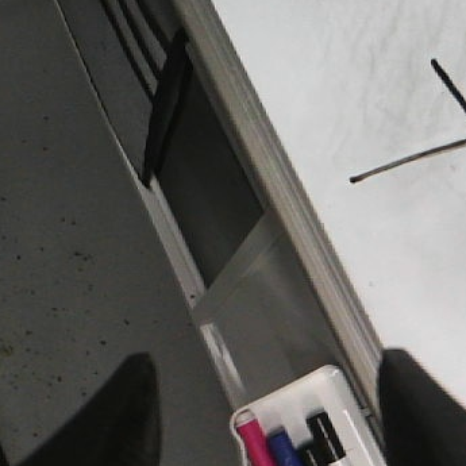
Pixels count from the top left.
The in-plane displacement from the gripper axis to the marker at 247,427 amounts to 1.5 cm to the left and 20.7 cm down.
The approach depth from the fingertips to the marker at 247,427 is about 25.7 cm.
